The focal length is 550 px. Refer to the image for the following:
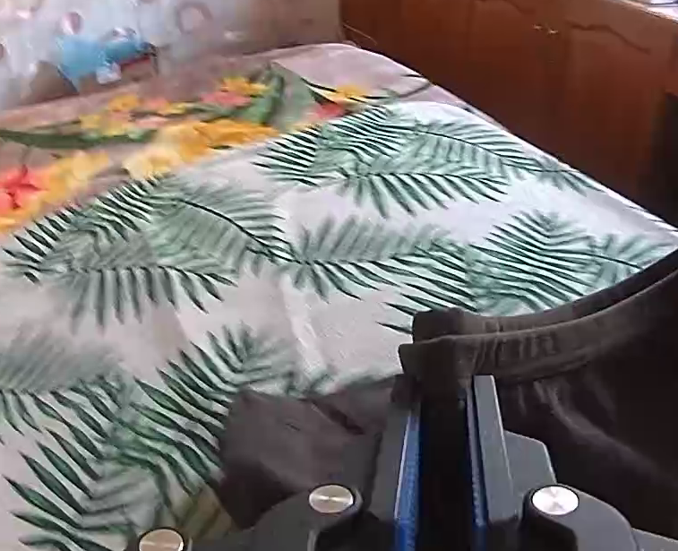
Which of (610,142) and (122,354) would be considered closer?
(122,354)

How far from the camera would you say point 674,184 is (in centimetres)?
133.8

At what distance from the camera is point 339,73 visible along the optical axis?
4.232ft

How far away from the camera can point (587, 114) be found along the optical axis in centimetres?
133.7

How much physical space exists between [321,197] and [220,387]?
164 mm

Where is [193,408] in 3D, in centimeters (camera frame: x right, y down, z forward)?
(-6.8, 6.0, 24.2)

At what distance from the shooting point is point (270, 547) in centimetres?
6.9

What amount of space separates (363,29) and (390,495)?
215.6 cm

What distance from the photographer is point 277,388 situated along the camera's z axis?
250mm

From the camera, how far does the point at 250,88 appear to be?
1.236 m

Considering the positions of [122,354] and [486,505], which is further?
[122,354]

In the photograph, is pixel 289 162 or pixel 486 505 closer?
pixel 486 505

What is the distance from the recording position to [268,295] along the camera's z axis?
0.300m

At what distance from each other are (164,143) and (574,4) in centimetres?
107.1

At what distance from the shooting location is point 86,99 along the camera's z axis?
1228mm

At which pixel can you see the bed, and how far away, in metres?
[296, 230], 0.344 metres

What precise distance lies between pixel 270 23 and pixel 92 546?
2.061 meters

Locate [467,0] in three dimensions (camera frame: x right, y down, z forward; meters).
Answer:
(0.366, -0.850, 1.530)
